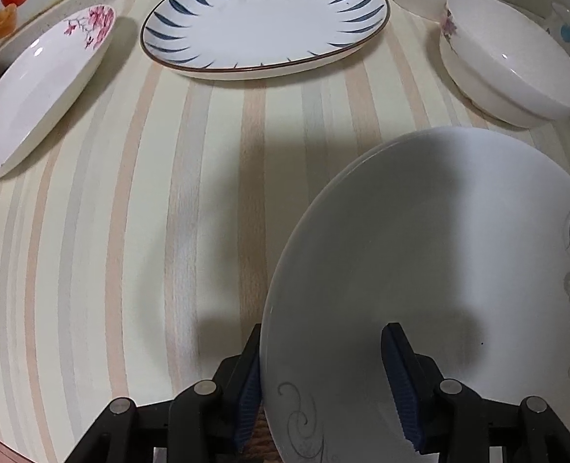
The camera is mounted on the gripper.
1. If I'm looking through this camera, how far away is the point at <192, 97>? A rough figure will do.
8 inches.
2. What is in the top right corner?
A white bowl.
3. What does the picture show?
Black gripper fingers are by a large pale dish on a striped surface, with other plates and bowls around it.
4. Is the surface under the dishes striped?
Yes, it has stripes in soft colours.
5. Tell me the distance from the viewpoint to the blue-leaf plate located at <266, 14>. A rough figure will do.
9 inches.
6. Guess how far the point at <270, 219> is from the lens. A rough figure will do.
7 inches.
